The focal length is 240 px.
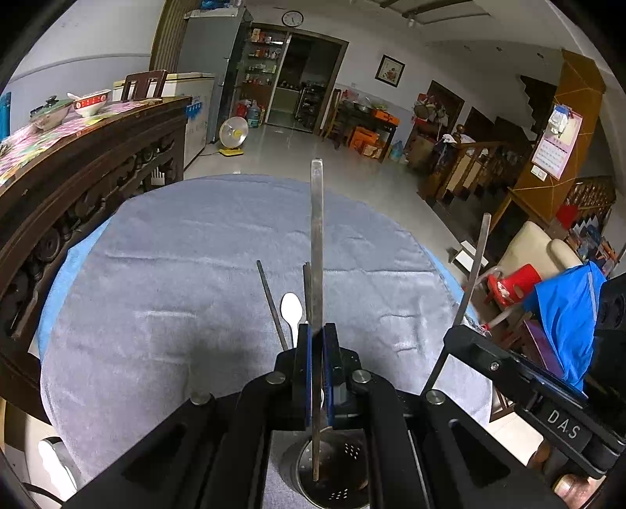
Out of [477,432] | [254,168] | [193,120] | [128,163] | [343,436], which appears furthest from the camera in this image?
[254,168]

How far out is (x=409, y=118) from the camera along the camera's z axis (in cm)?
386.1

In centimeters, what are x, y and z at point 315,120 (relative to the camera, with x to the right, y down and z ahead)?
(5.4, -290.5, 406.9)

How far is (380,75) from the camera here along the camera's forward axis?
3.286 meters

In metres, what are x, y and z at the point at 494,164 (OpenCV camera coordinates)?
(2.629, -1.507, 2.504)

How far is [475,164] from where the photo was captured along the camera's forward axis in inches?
100.34

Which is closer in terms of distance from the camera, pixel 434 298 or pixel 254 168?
pixel 434 298

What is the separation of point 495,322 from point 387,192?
2.042 meters

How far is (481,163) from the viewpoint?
99.52 inches

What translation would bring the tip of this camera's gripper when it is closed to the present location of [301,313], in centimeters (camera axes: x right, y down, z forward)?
(-1.7, 3.2, 22.7)

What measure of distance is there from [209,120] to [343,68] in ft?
9.263

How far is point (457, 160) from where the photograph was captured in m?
2.506

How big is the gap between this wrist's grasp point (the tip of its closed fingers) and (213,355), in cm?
20.4

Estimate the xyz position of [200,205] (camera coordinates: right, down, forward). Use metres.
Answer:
(-0.252, -0.142, 0.486)

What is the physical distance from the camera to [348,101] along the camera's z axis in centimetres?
343.7

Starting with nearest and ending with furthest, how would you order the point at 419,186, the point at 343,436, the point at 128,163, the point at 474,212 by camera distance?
1. the point at 343,436
2. the point at 128,163
3. the point at 474,212
4. the point at 419,186

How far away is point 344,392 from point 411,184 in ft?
12.984

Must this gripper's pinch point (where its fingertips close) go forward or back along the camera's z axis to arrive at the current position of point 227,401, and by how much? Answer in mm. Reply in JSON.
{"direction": "back", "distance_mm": 60}

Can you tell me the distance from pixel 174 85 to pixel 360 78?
3.756 meters

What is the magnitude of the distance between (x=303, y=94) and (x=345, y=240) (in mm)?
4929

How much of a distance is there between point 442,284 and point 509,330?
1.283 m

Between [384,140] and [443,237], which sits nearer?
[443,237]

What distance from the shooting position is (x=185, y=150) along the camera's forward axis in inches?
65.60

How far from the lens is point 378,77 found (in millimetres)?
3322

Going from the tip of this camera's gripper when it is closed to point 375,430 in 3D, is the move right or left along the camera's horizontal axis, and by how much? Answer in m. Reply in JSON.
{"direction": "right", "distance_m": 0.018}

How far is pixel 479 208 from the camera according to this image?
2.551 metres
